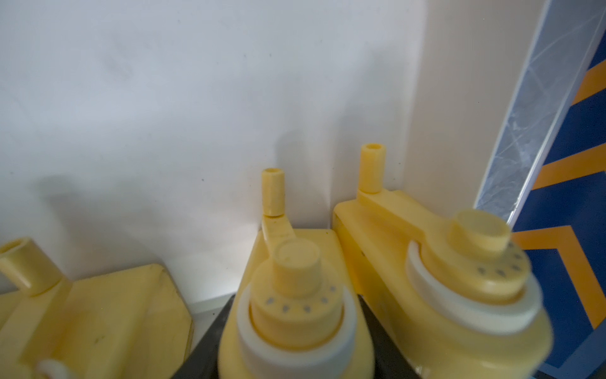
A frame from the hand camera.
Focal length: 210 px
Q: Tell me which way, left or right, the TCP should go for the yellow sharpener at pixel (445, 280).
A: right
